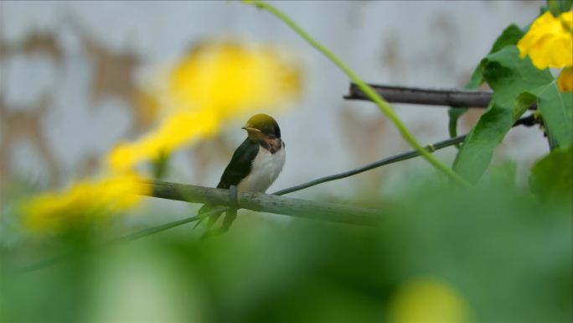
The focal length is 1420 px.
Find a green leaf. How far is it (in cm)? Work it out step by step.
Position in the image: (499, 107)
Edge pixels: (466, 178), (524, 59)
Size in the image = sqrt((524 - 466)^2 + (178 - 59)^2) = 132 px
Actual size ≈ 15.9 cm
Depth = focal length * actual size / size in the image = 1420 * 15.9 / 132 = 171.0 cm
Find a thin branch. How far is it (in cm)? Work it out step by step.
Position in the image: (193, 190)
Edge pixels: (18, 270), (533, 119)
Size in the image = sqrt((533 - 18)^2 + (270 - 119)^2) = 537 px
Actual size ≈ 52.2 cm
Depth = focal length * actual size / size in the image = 1420 * 52.2 / 537 = 138.0 cm
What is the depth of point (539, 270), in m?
0.893
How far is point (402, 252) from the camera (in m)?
0.890
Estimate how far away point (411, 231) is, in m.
0.899
